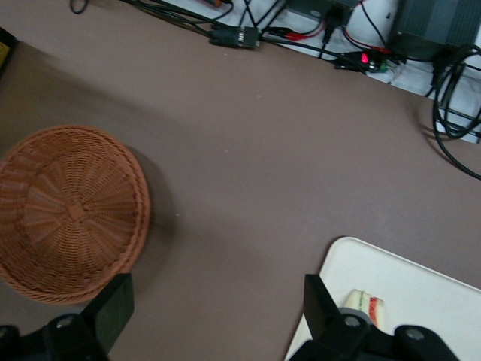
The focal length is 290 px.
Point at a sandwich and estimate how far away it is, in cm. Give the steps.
Location: (366, 304)
Endpoints: (349, 295), (384, 316)
Apparent size = sqrt((384 - 349)^2 + (316 - 295)^2) = 41 px
Actual size ≈ 6.2 cm
Distance = focal length * actual size / apparent size = 290 * 6.2 / 41 = 43.9 cm
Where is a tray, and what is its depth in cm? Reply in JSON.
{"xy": [422, 286], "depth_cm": 46.7}
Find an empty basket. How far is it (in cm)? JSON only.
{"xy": [71, 210], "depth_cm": 51.0}
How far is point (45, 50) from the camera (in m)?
0.565
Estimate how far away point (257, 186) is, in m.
0.507
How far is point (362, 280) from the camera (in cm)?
47.5
